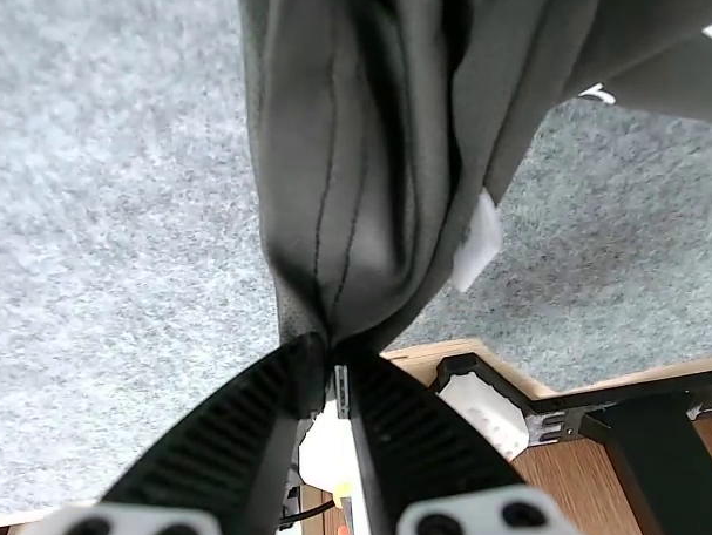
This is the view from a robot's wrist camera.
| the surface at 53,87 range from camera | 12.9 cm |
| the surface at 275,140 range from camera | 12.9 cm |
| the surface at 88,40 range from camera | 12.2 cm |
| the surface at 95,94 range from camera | 13.1 cm |
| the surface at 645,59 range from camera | 12.7 cm |
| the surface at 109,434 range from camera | 24.4 cm |
